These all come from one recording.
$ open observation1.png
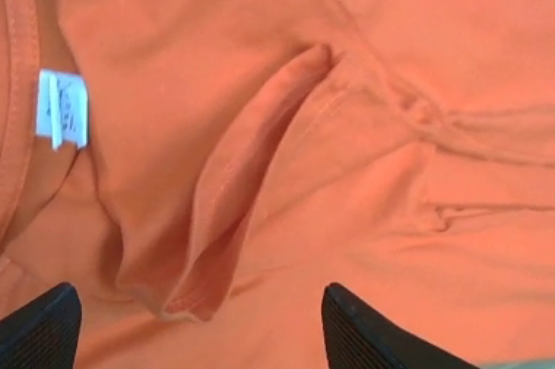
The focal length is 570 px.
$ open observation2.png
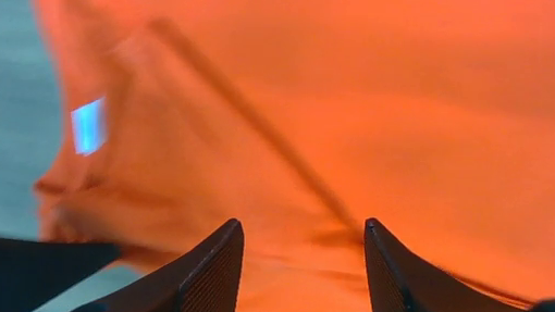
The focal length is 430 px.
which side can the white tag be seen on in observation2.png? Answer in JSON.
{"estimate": "left"}
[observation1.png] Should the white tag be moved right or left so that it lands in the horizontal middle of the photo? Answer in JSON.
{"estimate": "right"}
